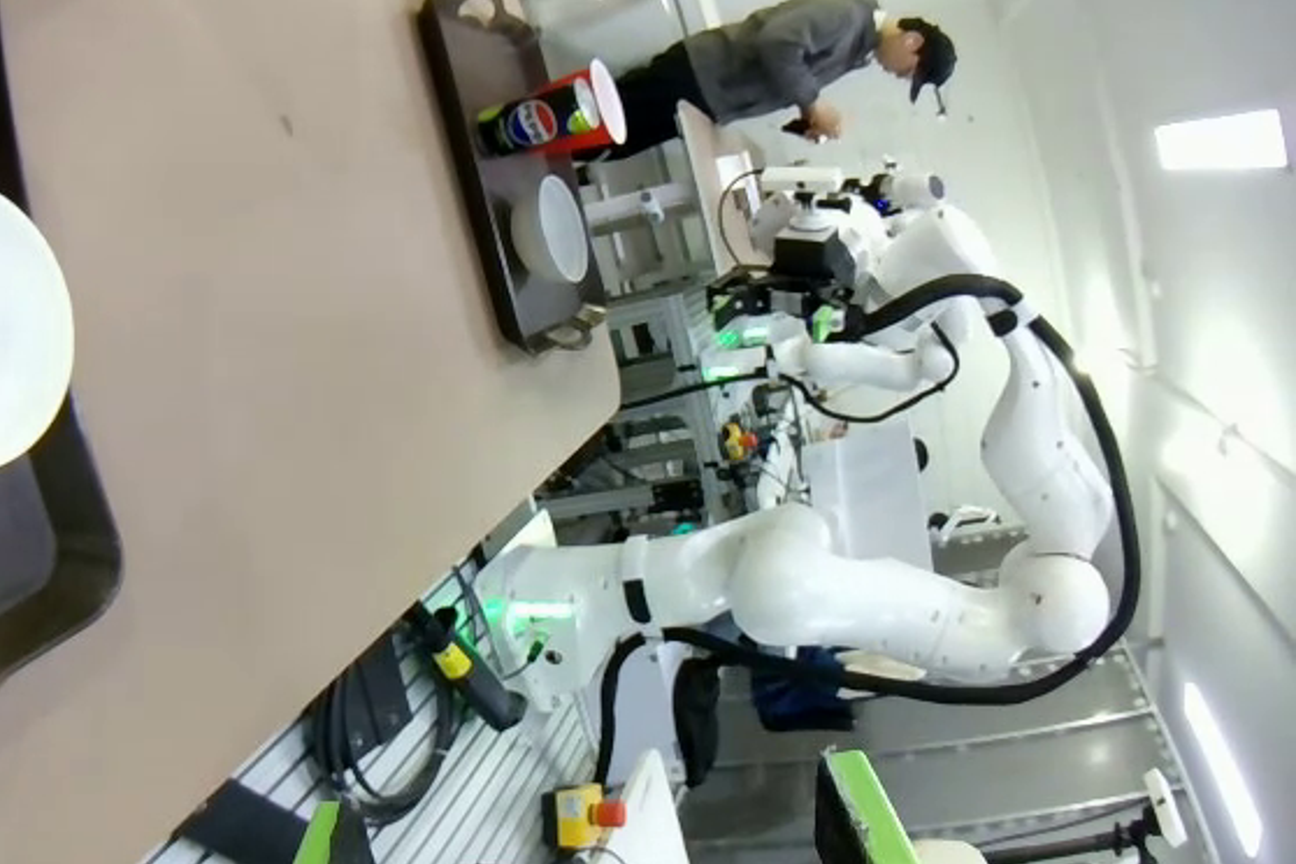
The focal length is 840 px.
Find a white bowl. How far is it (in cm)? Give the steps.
Location: (549, 238)
Opposite edges: (537, 190), (562, 282)
Size in the image = √((562 - 537)² + (282 - 190)²) = 95 px
Real size ≈ 10.5 cm
Depth = focal length · real size / size in the image = 840 · 10.5 / 95 = 92.8 cm
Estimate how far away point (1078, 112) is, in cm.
336.1
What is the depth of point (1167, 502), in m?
3.280
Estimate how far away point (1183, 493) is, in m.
3.092
